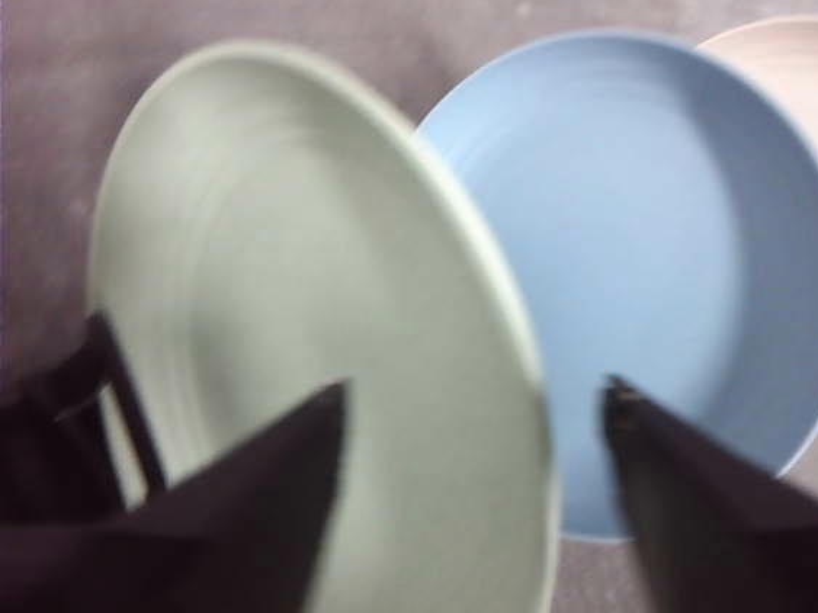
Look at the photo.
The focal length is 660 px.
### Does the TCP fall short of the green plate at x=285, y=249 after 15 centimeters along its heading? Write 1 for yes and 0 for no.
0

### does the gripper need to shift right to line up with the light blue plate at x=657, y=205
Write 1 for yes and 0 for no.
1

### In which lateral direction, left or right, does the green plate at x=285, y=249 sit relative to the gripper? Reply in plain English.
Left, judging by the image.

